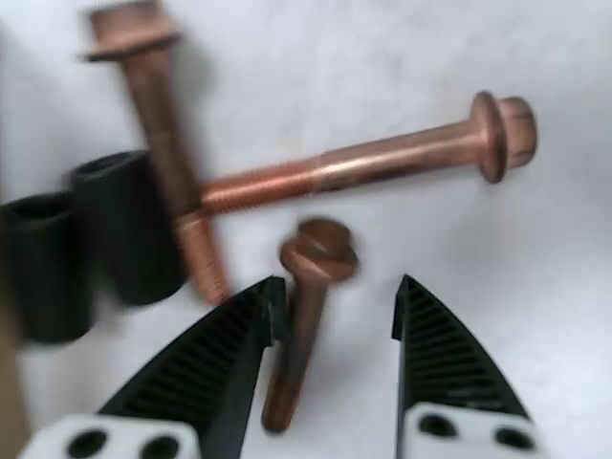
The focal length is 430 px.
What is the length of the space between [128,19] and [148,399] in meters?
0.07

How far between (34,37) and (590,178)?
0.477ft

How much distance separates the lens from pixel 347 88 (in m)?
0.11

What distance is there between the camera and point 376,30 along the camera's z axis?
102 mm

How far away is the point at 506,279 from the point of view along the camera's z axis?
13.1cm

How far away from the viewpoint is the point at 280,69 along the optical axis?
0.343 feet

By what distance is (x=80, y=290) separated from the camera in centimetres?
11.1

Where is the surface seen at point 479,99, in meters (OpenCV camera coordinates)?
(0.041, -0.030, 0.102)

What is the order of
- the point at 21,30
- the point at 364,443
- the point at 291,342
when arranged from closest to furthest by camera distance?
1. the point at 21,30
2. the point at 291,342
3. the point at 364,443

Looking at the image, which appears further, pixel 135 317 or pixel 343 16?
pixel 135 317

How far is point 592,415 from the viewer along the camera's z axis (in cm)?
15.6

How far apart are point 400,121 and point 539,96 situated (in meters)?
0.04

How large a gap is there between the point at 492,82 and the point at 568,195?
40 millimetres

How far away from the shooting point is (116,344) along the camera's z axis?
5.35 inches

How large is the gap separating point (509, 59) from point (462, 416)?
8.3 cm

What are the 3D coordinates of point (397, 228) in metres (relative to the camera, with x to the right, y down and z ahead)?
(0.026, 0.000, 0.123)

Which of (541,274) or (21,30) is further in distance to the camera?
(541,274)

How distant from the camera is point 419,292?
121 millimetres

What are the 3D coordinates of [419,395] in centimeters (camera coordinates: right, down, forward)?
(2.2, 3.2, 8.5)

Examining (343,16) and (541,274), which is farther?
(541,274)

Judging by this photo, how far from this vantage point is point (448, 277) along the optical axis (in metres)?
0.13

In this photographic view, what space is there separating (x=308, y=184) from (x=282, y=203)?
13mm

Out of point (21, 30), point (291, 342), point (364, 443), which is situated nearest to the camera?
point (21, 30)
